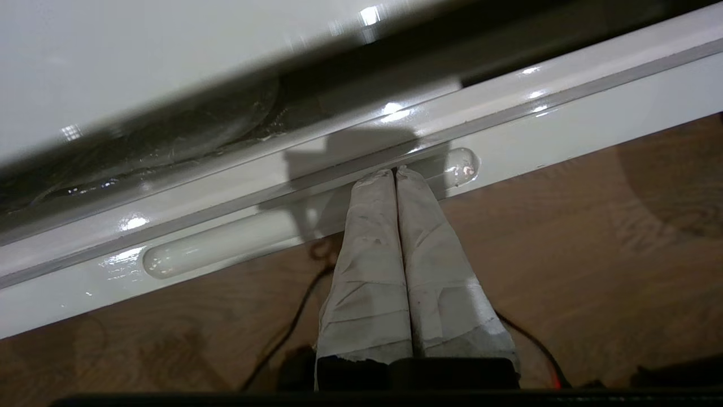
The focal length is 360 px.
Prompt: What's the distance to point <628, 265> from the camera position (centimetres)?
Response: 74.1 centimeters

Prompt: What's the distance to point <257, 267> from the camera position (centimetres)?
Response: 75.2 centimeters

Prompt: What's the distance to point <561, 260> from the camera position (centimetres)?
Response: 74.0 centimeters

Prompt: What's the distance to point <674, 349> from the camera position (centimetres)?
Response: 77.9 centimeters

Prompt: What's the distance to point <676, 242> from the camera position (centimetres)?
Response: 73.0 centimeters

Prompt: What's the distance to point <306, 350> from the camera position (centimetres)?
Response: 77.8 centimeters

